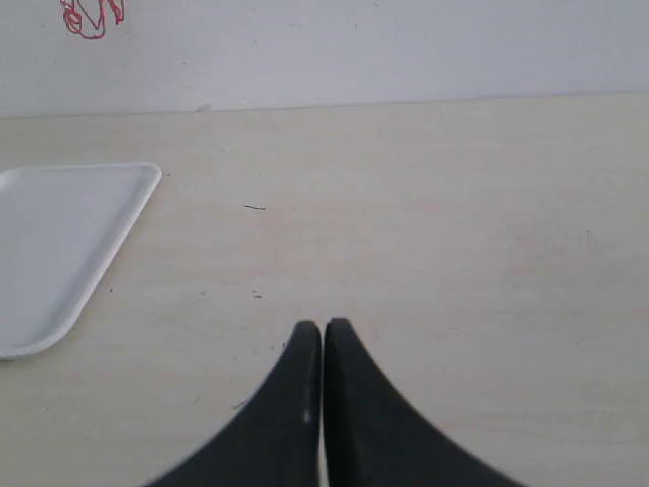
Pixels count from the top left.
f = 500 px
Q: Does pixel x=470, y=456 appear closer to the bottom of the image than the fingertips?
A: yes
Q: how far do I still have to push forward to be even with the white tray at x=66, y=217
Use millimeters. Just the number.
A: 360
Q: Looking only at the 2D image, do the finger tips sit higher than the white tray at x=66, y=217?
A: no
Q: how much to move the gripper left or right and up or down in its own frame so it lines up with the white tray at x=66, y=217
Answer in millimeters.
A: 244 to the left, 93 down
